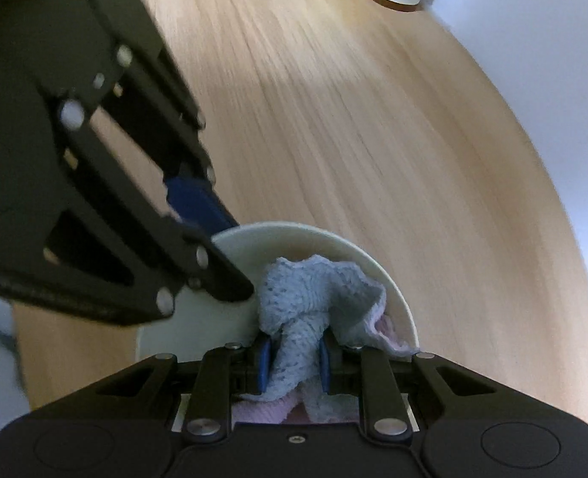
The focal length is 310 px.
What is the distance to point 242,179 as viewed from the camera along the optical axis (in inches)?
9.16

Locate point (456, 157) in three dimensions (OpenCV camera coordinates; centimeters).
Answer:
(14.8, -7.6, 25.5)

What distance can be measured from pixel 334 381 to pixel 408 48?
0.362 metres

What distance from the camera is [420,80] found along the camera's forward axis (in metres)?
0.285

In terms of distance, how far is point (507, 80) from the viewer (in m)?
0.260

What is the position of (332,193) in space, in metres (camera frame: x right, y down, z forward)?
(0.028, -0.034, 0.233)

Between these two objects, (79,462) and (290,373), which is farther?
(290,373)

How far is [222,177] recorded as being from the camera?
0.232 meters

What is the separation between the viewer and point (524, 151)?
26.9cm

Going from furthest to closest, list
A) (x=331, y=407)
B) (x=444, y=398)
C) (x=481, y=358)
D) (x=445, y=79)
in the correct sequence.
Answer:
(x=445, y=79) → (x=481, y=358) → (x=331, y=407) → (x=444, y=398)

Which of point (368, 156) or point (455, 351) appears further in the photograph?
point (368, 156)

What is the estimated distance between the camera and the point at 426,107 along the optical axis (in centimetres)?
27.2

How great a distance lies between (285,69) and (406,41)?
0.529 feet

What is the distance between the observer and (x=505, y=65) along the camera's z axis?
9.94 inches

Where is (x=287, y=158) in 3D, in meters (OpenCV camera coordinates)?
(-0.005, -0.063, 0.241)

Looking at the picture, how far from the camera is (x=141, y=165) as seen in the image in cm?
23.1

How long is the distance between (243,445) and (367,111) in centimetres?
27.3

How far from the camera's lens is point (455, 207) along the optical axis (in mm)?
237

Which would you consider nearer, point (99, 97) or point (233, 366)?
point (99, 97)

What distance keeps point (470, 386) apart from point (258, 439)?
0.185 feet

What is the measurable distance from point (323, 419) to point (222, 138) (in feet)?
0.703

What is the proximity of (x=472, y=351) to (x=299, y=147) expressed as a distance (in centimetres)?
20.8

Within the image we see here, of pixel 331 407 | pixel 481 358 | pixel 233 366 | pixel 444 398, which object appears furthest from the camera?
pixel 481 358
